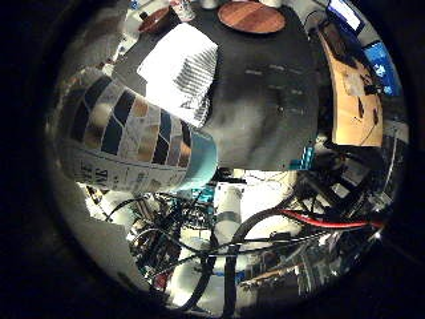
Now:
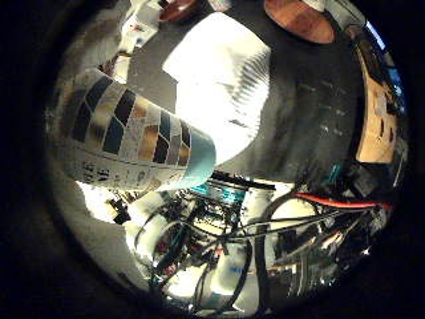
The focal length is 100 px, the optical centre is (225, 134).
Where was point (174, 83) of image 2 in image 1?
[144, 83]
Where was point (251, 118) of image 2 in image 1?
[198, 102]
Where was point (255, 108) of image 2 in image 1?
[202, 93]
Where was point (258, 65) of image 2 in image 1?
[202, 58]
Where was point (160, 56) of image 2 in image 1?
[136, 62]
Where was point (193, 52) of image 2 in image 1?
[160, 56]
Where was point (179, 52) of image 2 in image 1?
[151, 57]
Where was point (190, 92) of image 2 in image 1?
[155, 88]
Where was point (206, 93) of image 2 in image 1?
[166, 88]
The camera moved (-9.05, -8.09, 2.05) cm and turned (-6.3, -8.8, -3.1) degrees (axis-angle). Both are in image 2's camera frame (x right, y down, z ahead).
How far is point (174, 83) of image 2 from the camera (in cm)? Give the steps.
Same point in image 1: (144, 83)
Lens distortion: too large to triangulate
Depth by eye ≈ 32.1 cm
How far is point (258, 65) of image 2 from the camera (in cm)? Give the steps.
Same point in image 1: (202, 58)
Lens distortion: too large to triangulate
Depth by eye ≈ 18.9 cm
